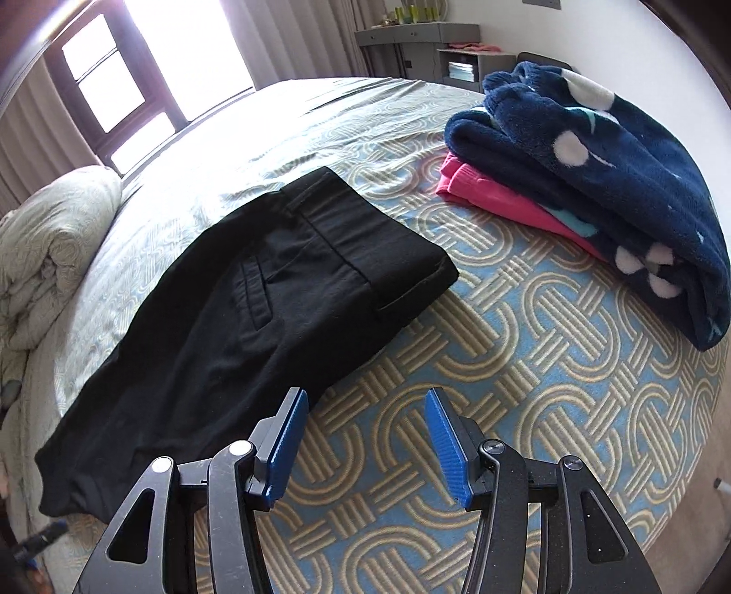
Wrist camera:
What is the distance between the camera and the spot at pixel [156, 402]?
19.2 centimeters
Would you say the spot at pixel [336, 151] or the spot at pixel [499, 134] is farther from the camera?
The spot at pixel [336, 151]
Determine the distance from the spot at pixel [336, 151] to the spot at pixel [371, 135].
5.8 centimeters
